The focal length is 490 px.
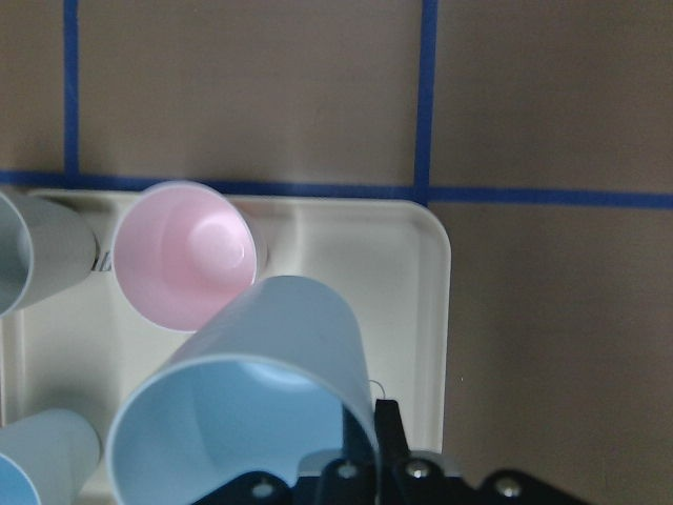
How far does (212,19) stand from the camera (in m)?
0.33

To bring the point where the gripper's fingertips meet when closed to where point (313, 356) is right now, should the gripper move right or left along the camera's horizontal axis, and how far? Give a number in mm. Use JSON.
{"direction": "left", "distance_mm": 20}

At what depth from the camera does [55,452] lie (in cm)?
29.5

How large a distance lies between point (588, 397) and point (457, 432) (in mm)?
92

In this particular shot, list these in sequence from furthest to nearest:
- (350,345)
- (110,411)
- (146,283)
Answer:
1. (110,411)
2. (146,283)
3. (350,345)

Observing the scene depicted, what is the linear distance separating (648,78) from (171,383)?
1.114ft

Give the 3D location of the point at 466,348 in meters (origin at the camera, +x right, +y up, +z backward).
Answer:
(0.088, -0.065, -0.336)

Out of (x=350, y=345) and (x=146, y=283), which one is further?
(x=146, y=283)

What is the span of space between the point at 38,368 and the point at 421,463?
32.9cm

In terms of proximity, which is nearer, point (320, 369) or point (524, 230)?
point (320, 369)

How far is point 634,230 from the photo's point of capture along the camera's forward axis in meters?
0.33

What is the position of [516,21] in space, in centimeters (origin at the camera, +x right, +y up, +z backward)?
(11.6, 15.2, -31.8)

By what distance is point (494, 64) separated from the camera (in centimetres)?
32.1

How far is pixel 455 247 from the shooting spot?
0.33m

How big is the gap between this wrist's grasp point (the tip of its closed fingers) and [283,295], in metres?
0.06

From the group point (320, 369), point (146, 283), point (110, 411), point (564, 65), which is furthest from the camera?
point (110, 411)

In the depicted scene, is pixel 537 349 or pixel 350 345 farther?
pixel 537 349

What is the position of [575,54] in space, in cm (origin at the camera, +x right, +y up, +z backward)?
(15.5, 13.1, -31.8)

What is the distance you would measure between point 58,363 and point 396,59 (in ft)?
1.03

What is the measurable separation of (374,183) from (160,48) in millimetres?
170

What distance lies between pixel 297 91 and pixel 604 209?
0.22 metres

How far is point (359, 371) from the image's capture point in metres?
0.16

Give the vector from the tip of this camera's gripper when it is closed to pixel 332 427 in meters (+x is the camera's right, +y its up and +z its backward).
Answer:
(-0.015, -0.012, -0.037)

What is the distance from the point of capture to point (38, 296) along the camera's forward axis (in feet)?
0.94

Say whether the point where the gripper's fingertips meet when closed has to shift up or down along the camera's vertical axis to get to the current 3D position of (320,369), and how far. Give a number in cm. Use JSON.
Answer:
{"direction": "up", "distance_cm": 2.5}

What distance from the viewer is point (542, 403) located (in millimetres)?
336

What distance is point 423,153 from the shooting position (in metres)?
0.33
